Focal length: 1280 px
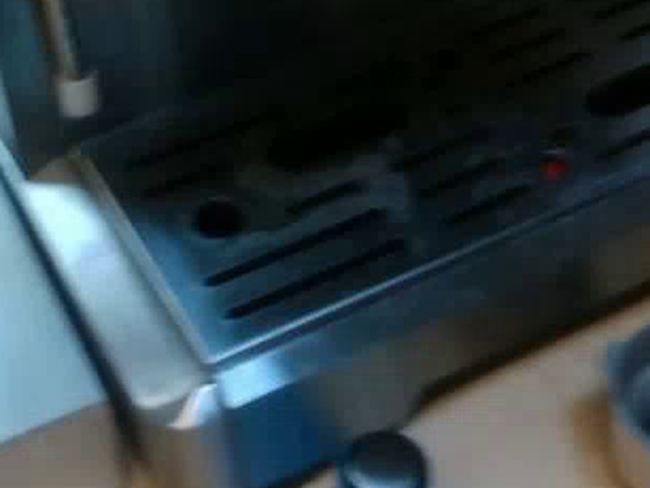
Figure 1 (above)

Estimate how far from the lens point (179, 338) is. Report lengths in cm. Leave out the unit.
39.4
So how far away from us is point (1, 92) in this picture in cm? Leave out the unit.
42.5
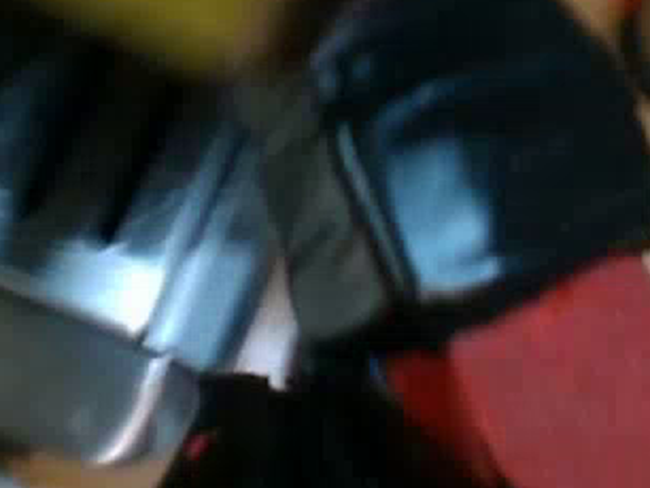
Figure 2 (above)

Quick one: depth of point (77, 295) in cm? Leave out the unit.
22.8
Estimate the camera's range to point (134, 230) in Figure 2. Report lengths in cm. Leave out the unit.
23.4
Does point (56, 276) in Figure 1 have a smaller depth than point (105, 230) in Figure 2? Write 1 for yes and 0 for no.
0
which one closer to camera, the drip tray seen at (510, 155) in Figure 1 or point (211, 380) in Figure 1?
point (211, 380) in Figure 1
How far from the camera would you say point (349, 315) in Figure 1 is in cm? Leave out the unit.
40.0
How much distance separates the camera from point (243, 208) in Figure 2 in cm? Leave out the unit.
24.3
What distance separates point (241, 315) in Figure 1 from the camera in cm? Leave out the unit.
40.1
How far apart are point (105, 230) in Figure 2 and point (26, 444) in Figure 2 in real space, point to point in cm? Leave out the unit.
4.0
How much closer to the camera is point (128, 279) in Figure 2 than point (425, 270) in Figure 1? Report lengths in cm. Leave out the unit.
17.9
